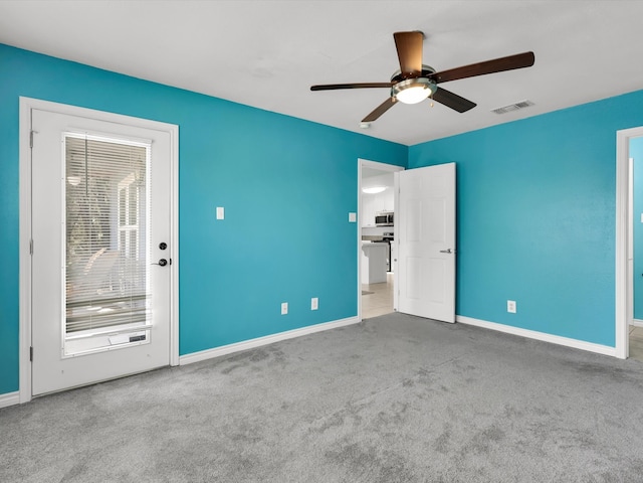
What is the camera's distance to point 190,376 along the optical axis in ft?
9.18

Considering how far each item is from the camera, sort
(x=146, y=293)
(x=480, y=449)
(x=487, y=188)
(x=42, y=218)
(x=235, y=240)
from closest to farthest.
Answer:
1. (x=480, y=449)
2. (x=42, y=218)
3. (x=146, y=293)
4. (x=235, y=240)
5. (x=487, y=188)

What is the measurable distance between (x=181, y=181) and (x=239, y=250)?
2.77ft

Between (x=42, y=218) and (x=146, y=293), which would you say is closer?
(x=42, y=218)

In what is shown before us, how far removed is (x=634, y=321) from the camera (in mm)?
4312

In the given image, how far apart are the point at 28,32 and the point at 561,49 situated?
3555mm

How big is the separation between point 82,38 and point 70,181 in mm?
979

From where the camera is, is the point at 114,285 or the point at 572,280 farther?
the point at 572,280

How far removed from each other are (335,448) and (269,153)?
2784 millimetres

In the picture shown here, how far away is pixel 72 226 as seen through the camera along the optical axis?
2.54 meters

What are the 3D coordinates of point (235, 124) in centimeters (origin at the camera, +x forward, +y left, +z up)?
(338, 85, 116)

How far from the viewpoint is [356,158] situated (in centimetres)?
444

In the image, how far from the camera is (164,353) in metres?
2.97

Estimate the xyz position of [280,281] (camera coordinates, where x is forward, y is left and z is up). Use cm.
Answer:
(372, 45, -43)

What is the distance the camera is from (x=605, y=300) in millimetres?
3322

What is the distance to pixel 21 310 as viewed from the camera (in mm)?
2377

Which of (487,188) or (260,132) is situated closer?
(260,132)

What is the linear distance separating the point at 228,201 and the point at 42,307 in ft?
5.43

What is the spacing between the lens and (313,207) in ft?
13.1

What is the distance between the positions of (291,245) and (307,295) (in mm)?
633

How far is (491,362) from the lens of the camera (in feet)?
10.1

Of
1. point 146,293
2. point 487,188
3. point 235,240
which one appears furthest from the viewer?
point 487,188

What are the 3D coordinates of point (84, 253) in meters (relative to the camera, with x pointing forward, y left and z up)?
(2.58, 1.80, -0.09)
